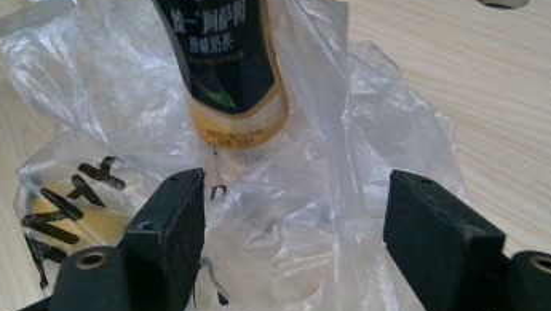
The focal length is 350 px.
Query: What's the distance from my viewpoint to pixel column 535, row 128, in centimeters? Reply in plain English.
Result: The estimated depth of pixel column 535, row 128 from the camera is 25.4 centimeters.
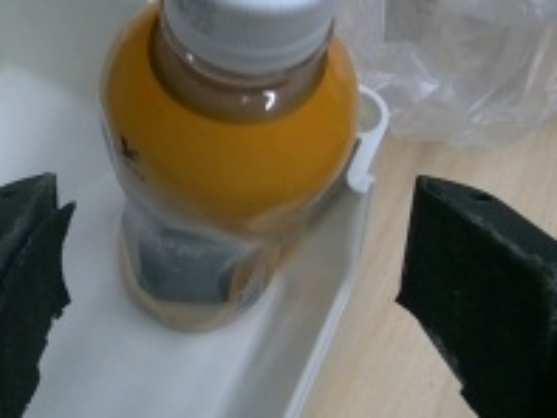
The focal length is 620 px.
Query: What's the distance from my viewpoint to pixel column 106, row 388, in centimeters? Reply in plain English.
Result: The estimated depth of pixel column 106, row 388 from the camera is 22.5 centimeters.
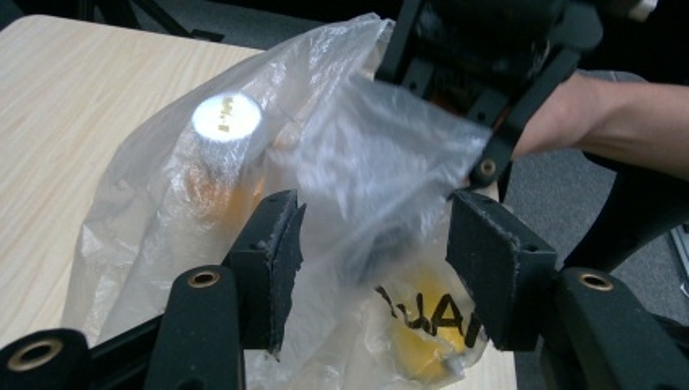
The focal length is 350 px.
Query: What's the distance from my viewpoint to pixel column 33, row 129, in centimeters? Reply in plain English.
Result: The estimated depth of pixel column 33, row 129 from the camera is 35.1 centimeters.
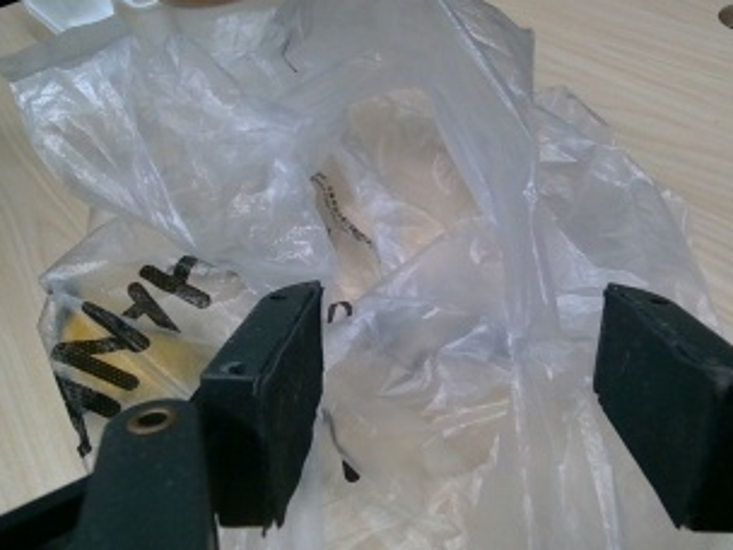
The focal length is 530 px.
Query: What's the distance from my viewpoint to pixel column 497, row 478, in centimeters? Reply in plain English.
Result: The estimated depth of pixel column 497, row 478 from the camera is 17.5 centimeters.
